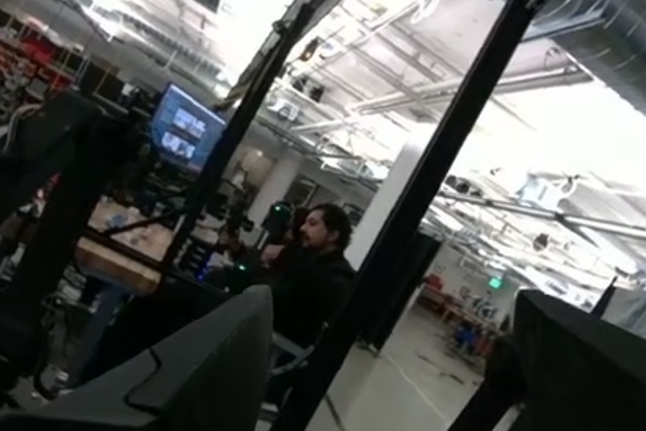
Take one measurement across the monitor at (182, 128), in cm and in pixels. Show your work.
Real span ≈ 40.0 cm
Opposite edges: (166, 158), (199, 101)
Apparent span = √((199 - 166)² + (158 - 101)²) = 66 px
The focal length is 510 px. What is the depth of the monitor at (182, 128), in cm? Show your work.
Depth = focal length × real span / apparent span = 510 × 40.0 / 66 = 309.1 cm
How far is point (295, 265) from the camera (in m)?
2.060
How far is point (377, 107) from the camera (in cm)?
511.9
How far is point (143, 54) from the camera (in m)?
4.950
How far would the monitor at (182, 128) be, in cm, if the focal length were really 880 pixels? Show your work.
Depth = focal length × real span / apparent span = 880 × 40.0 / 66 = 533.3 cm
